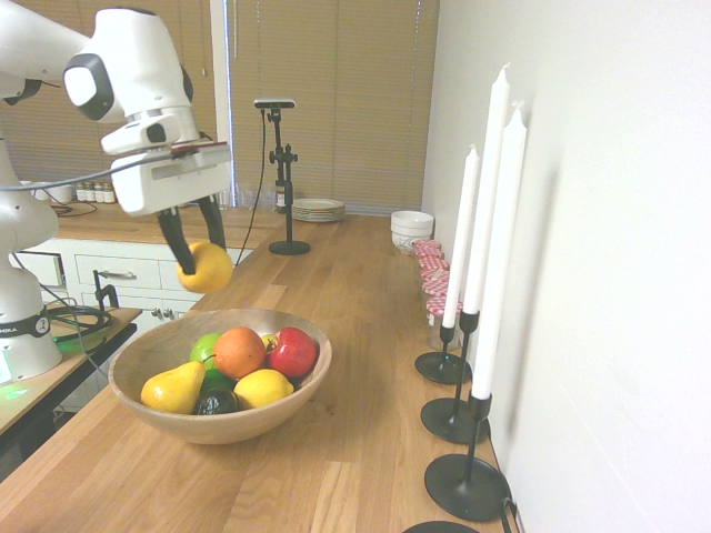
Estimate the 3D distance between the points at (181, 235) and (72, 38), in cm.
40.1
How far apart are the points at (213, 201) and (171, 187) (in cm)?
9.5
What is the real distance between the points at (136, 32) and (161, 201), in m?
0.207
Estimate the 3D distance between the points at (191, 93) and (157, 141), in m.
0.187
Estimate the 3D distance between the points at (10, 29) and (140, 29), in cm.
28.6
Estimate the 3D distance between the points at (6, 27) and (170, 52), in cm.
30.6
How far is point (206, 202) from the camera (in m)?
0.664
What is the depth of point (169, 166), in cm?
58.9
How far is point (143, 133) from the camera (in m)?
0.531
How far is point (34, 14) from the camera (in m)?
0.681
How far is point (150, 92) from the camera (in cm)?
55.7
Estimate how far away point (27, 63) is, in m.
0.685
